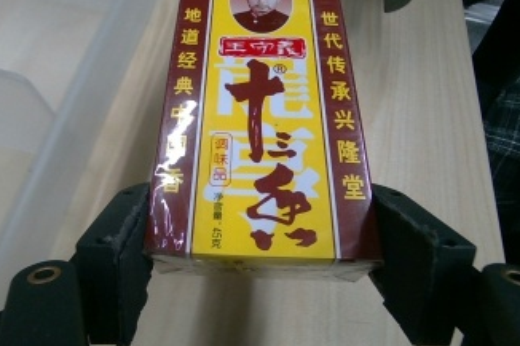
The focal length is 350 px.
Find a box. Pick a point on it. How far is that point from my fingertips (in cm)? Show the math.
Where the fingertips would meet: pixel (257, 204), depth ≈ 11.2 cm
Box: pixel (260, 209), depth ≈ 8.1 cm
Forward = object depth - fingertip depth = 8.1 - 11.2 = -3.1 cm
Right of the fingertips ≈ -0.2 cm
Down from the fingertips ≈ -0.1 cm
Distance = √(forward² + right² + down²) = √((-3.1)² + (-0.2)² + (-0.1)²) = 3.1 cm
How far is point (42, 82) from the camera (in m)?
0.18
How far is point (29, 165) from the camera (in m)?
0.16
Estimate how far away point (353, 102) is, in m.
0.09
